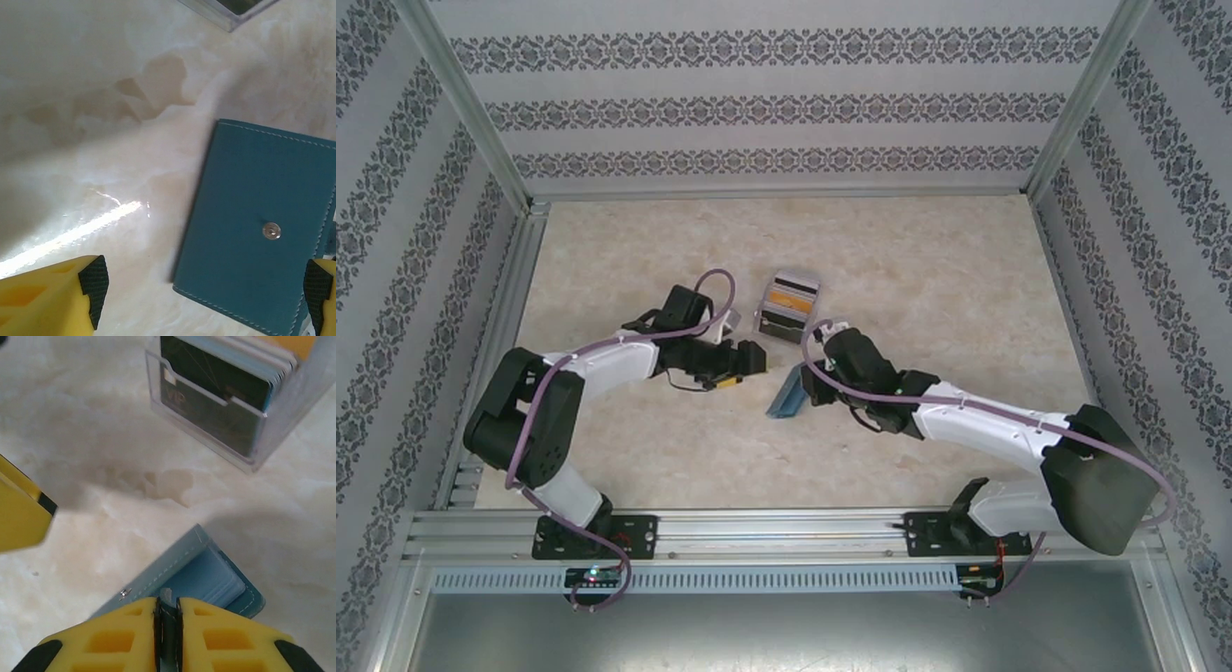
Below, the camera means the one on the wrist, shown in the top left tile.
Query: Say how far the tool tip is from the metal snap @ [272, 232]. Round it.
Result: Approximately 6 centimeters.
